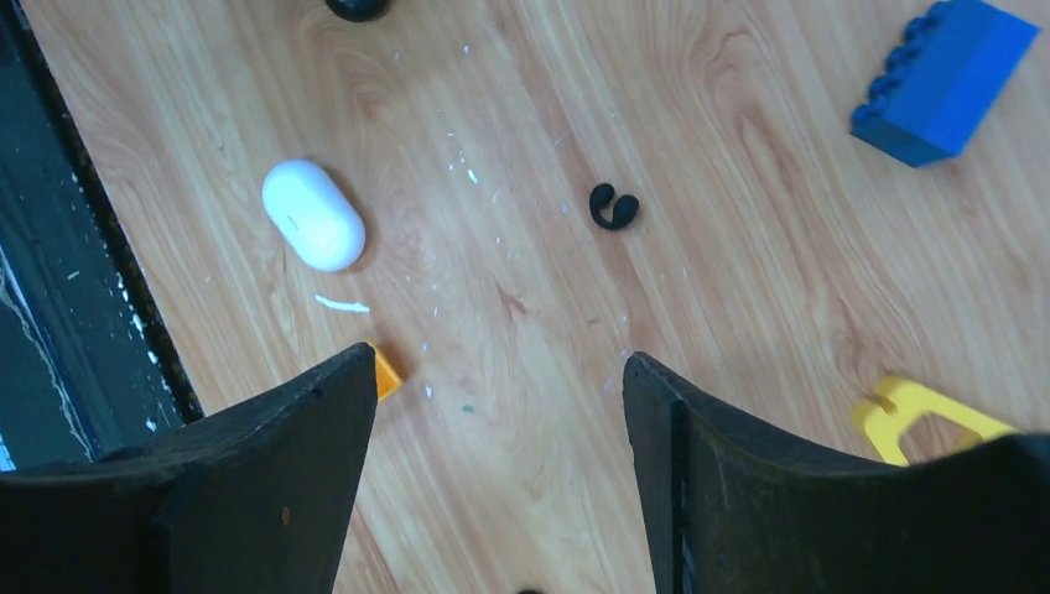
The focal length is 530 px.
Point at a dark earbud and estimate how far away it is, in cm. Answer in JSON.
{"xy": [624, 209], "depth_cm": 27.9}
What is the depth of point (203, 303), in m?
0.319
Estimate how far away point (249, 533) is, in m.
0.080
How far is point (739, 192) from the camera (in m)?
0.283
